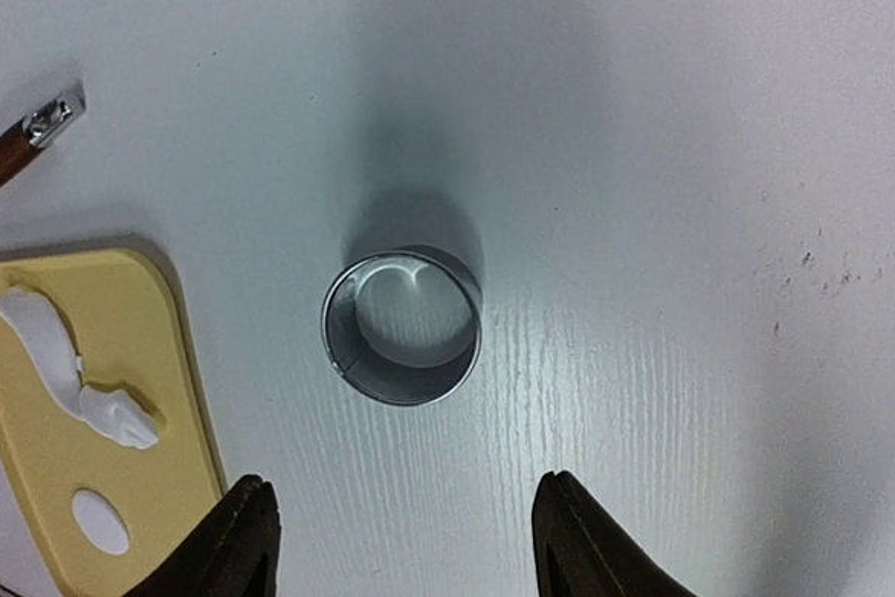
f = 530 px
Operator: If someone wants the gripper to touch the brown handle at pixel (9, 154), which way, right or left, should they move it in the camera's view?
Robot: left
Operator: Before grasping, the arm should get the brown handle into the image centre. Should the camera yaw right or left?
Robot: left
